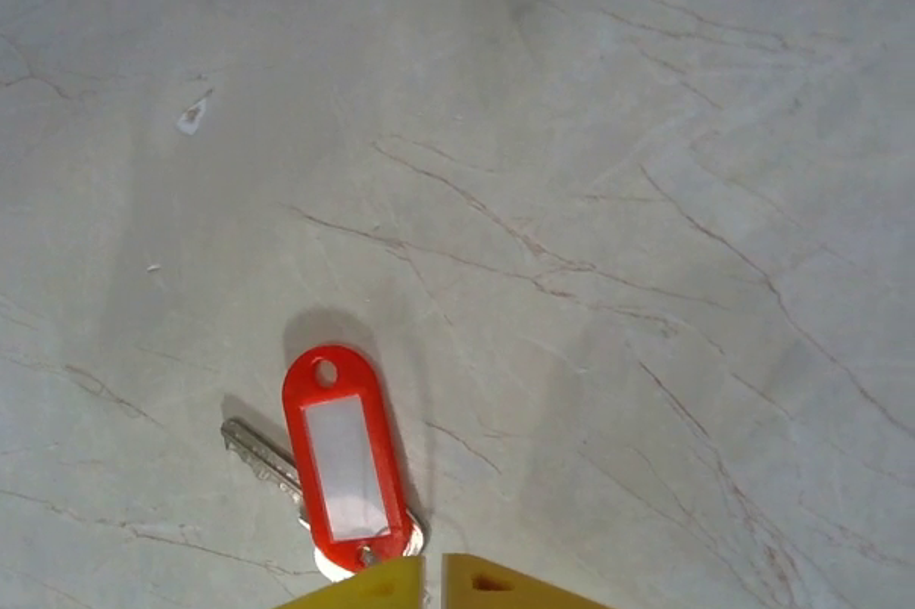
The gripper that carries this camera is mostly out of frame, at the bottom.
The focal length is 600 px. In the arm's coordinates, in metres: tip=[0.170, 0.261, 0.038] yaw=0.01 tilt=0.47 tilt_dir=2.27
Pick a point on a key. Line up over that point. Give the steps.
Key: at (267, 461)
Going straight down, the gripper lands at: (477, 522)
Offset right in the image: about -0.048 m
Offset up in the image: about 0.009 m
Image right, in the arm's axes = (cos(yaw), sin(yaw)) = (cos(0.01), sin(0.01)) = (1.000, 0.010)
Image up, in the arm's axes = (-sin(yaw), cos(yaw)) = (-0.010, 1.000)
Move = offset right * image right + offset up * image up = -0.048 * (1.000, 0.010) + 0.009 * (-0.010, 1.000) = (-0.048, 0.009) m
Target = tip + move = (0.170, 0.261) + (-0.048, 0.009) = (0.122, 0.270) m
Distance to move = sqrt((-0.048)^2 + 0.009^2) = 0.049 m
Lined up already (within 0.02 m)? 0.049 >= 0.02, so no
